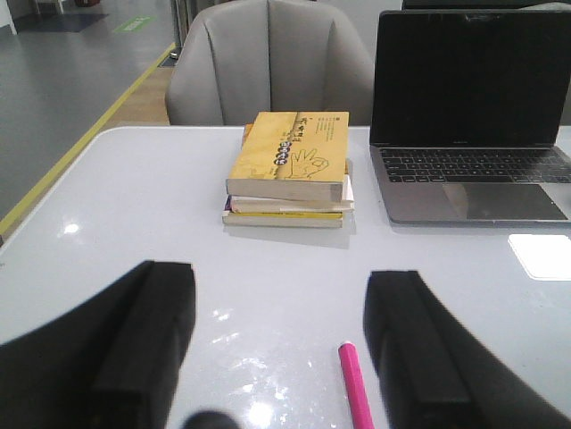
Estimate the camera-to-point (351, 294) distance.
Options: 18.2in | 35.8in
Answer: 18.2in
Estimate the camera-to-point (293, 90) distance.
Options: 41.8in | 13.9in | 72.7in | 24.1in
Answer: 41.8in
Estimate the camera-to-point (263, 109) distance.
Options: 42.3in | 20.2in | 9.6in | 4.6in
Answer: 42.3in
